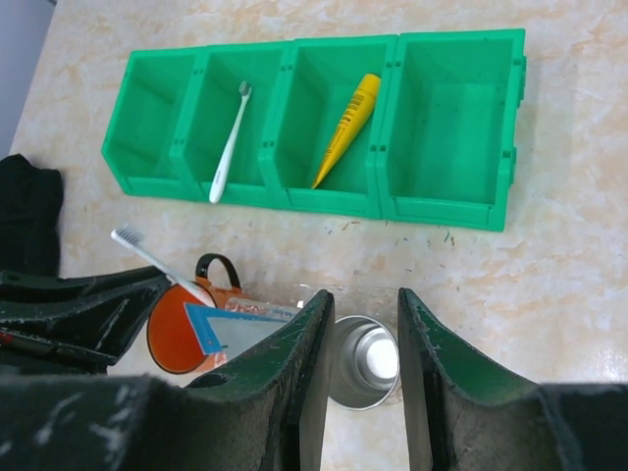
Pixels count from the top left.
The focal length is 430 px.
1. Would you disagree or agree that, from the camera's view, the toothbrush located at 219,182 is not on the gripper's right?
Agree
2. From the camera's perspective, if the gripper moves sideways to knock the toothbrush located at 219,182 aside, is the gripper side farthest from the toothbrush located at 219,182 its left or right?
Right
